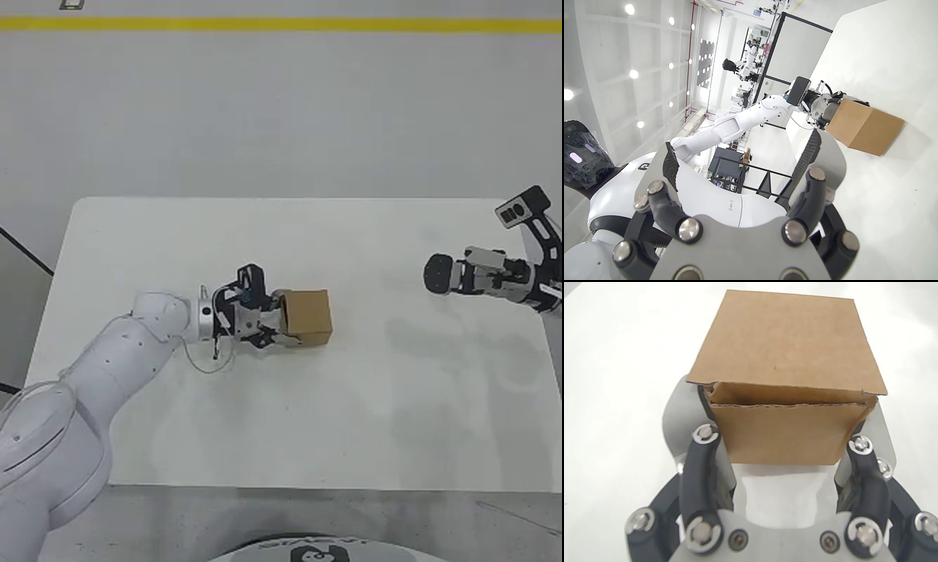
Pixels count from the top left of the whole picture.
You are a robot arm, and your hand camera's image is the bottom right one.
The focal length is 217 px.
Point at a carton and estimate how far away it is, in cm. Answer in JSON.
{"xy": [786, 348], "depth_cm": 9.8}
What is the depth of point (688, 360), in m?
0.215
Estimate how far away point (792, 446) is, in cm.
11.8
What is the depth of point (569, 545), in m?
0.127
